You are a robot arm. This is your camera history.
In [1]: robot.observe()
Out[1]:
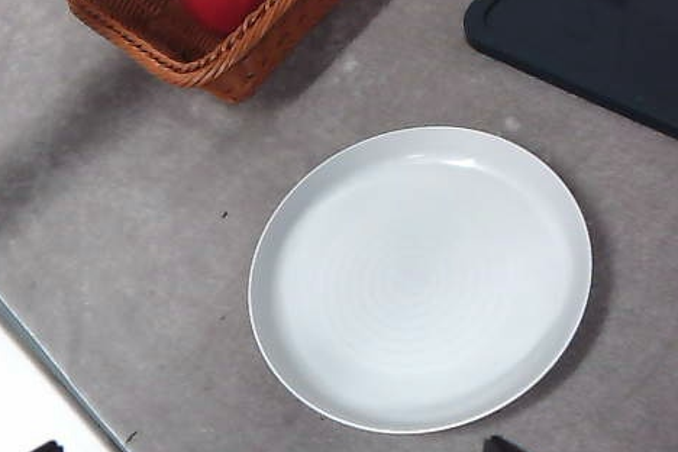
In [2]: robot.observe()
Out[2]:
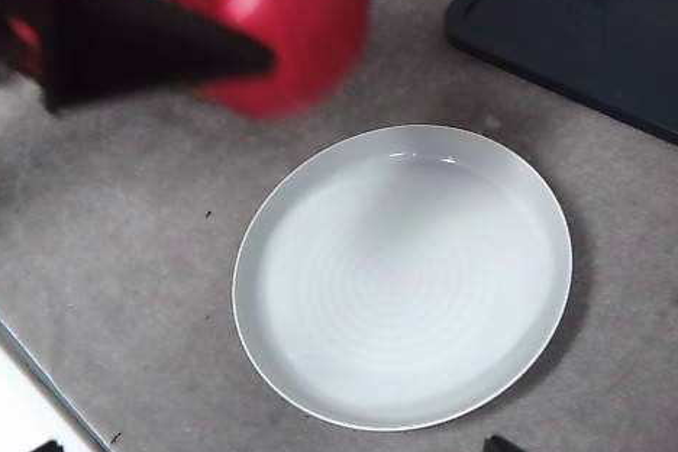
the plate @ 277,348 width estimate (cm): 19
